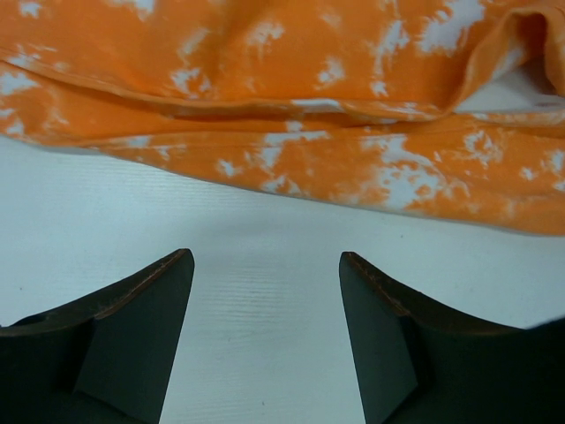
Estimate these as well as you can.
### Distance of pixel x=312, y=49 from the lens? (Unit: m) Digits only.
0.290

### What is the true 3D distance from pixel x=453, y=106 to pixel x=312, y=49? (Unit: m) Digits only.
0.133

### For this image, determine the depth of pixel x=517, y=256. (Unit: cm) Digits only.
34.0

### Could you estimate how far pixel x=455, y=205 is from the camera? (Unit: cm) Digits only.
31.2

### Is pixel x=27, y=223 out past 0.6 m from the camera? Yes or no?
no

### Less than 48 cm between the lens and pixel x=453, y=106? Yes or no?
yes

